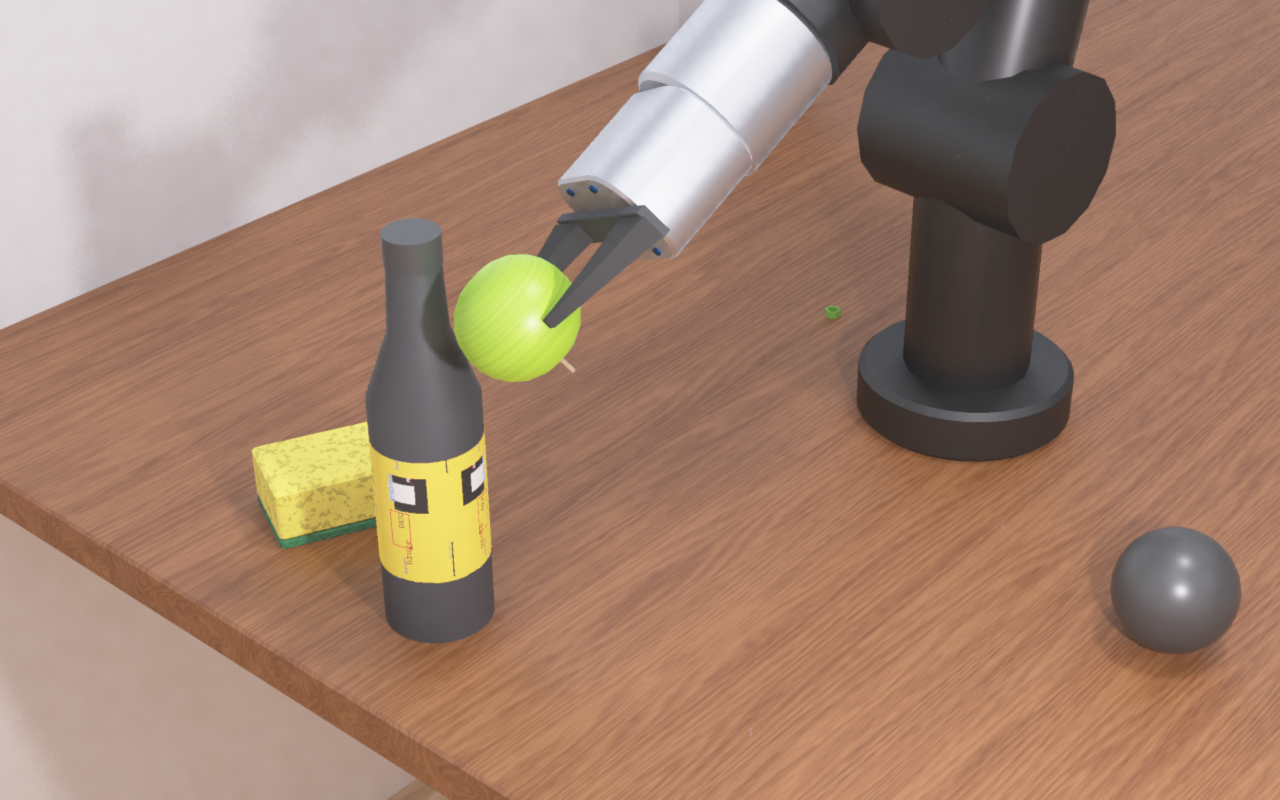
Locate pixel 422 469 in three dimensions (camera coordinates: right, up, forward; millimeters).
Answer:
(-111, -35, 1000)

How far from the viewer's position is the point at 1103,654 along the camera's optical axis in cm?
104.4

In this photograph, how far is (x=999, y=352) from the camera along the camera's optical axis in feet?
3.929

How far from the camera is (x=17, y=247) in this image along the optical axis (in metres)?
1.351

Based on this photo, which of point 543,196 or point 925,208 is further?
point 543,196

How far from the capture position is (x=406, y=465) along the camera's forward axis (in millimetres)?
1000

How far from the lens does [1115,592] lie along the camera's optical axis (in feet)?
3.382

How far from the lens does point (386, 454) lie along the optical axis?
100.3cm

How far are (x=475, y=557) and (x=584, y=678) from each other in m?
0.086

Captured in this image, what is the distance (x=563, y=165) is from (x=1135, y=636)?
717 mm

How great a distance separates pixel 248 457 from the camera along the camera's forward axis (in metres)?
1.219

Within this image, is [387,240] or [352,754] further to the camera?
[352,754]

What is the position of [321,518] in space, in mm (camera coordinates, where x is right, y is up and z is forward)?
(-183, -68, 1133)

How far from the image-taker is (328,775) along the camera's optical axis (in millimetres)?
1804

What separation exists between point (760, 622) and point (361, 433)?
270mm

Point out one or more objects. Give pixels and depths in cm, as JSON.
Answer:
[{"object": "sponge", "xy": [316, 485], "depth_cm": 112.2}, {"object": "bottle", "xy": [427, 451], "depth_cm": 99.5}]

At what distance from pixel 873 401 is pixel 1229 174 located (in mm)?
500

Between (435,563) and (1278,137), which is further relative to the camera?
(1278,137)
